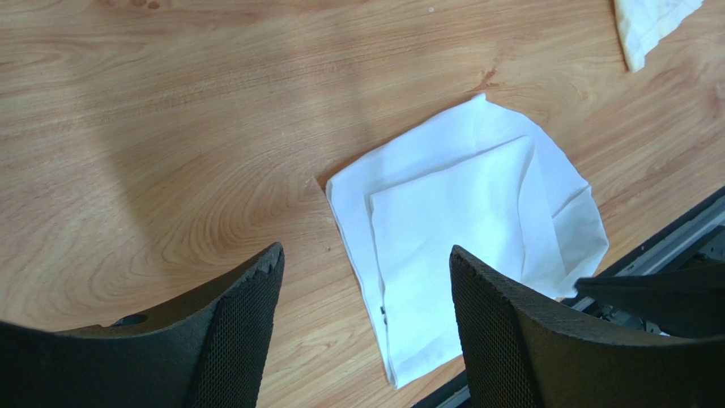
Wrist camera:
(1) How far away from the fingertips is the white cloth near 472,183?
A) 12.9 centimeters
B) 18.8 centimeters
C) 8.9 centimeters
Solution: A
